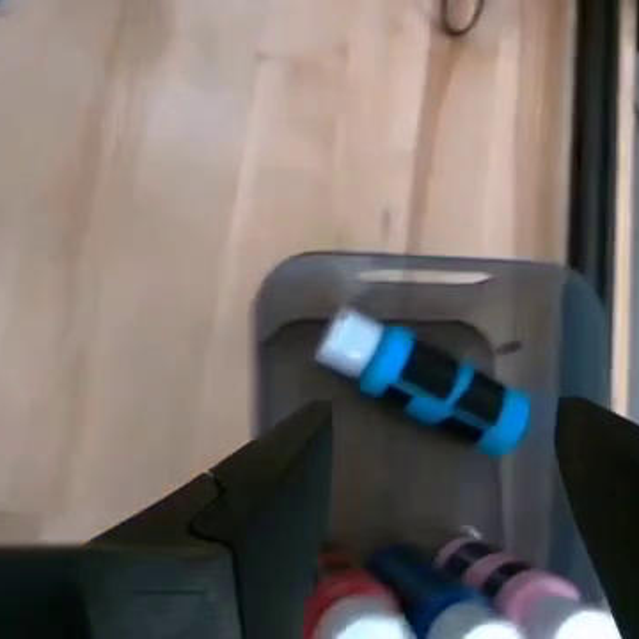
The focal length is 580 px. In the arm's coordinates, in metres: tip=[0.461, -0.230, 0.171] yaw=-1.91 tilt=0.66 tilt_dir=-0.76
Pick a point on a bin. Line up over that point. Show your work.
Bin: pixel (354, 471)
Where the gripper would land: (312, 441)
Gap right in the image ~ 0.020 m
Gap up in the image ~ -0.013 m
Image right, in the arm's axes = (cos(yaw), sin(yaw)) = (cos(-1.91), sin(-1.91)) = (-0.333, -0.943)
Image up, in the arm's axes = (-sin(yaw), cos(yaw)) = (0.943, -0.333)
Move = gap right * image right + gap up * image up = 0.020 * (-0.333, -0.943) + (-0.013) * (0.943, -0.333) = (-0.019, -0.015) m
New position = tip + move = (0.461, -0.230) + (-0.019, -0.015) = (0.442, -0.245) m
Length of the move = sqrt((-0.019)**2 + (-0.015)**2) = 0.024 m
Already lined up (within 0.02 m)? 0.024 >= 0.02, so no
